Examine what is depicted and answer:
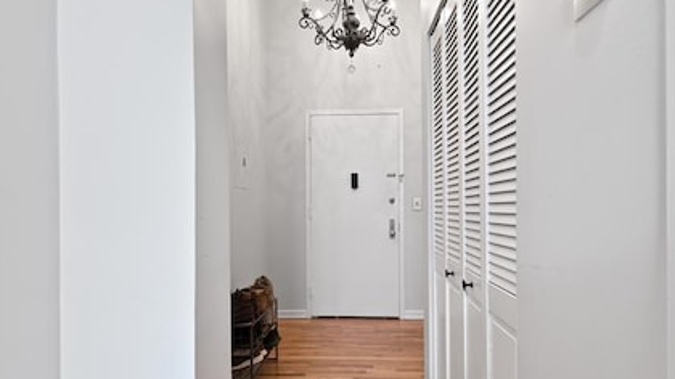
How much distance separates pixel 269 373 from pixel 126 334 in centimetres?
266

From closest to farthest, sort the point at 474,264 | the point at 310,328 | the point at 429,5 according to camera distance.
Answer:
the point at 474,264, the point at 429,5, the point at 310,328

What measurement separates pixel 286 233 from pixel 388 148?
4.51 feet

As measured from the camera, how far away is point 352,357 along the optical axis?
3.45 m

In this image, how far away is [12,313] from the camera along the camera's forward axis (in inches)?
27.1

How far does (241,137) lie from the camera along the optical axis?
377 centimetres

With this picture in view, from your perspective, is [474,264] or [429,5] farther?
[429,5]

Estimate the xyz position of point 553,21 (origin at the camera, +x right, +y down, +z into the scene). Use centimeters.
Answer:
(38, -30, 81)

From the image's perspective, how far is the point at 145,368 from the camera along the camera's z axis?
2.40 feet

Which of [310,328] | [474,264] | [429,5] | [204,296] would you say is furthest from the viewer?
[310,328]

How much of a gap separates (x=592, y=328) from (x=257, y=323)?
8.01 ft

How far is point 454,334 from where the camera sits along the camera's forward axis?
1.88m

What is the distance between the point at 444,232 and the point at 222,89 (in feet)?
4.66

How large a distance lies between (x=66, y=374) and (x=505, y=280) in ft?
3.23

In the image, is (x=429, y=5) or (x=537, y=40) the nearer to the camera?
(x=537, y=40)

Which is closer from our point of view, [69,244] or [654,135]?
[654,135]

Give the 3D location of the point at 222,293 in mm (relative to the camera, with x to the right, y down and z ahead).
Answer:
(-245, 222, 980)

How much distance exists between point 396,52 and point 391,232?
185cm

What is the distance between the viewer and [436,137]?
90.2 inches

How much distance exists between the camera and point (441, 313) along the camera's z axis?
218 cm

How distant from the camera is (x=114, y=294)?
72cm

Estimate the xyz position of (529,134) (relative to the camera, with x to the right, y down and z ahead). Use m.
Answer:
(0.39, -0.11, 0.93)

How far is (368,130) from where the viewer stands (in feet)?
15.5
